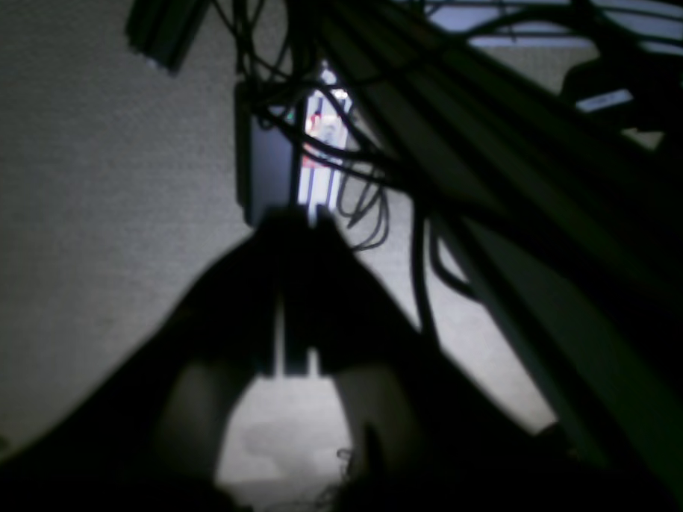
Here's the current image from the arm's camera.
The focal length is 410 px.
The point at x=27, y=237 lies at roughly 64.5 centimeters from the camera.
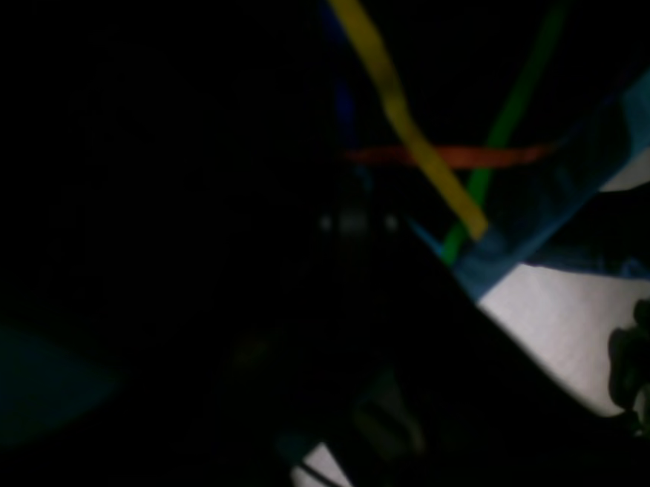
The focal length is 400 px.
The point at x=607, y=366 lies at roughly 134.8 centimeters from the camera.
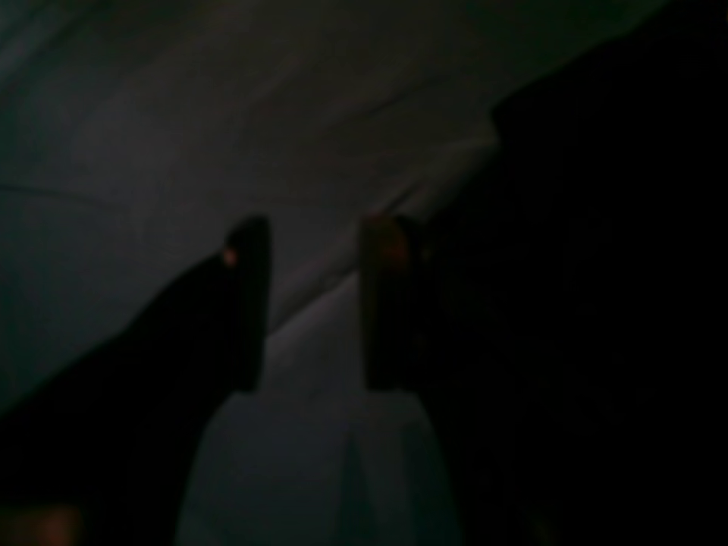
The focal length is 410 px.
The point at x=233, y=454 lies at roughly 20.4 centimeters from the camera.
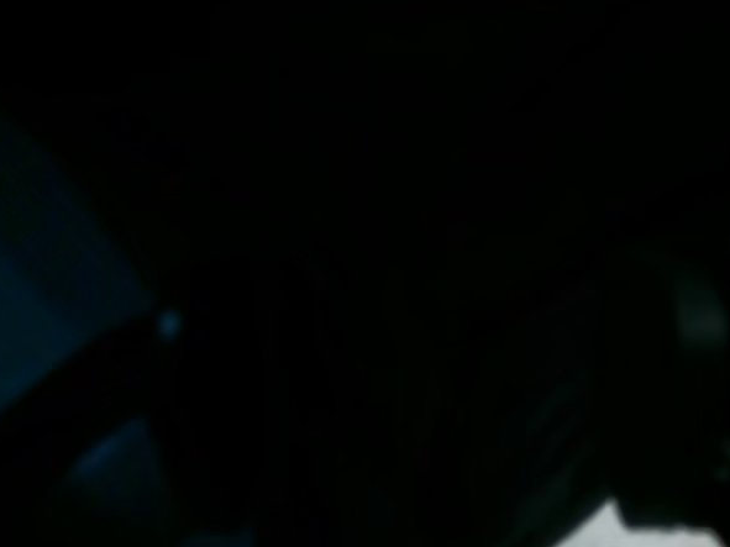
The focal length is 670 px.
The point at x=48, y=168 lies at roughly 13.7 centimeters from the camera.
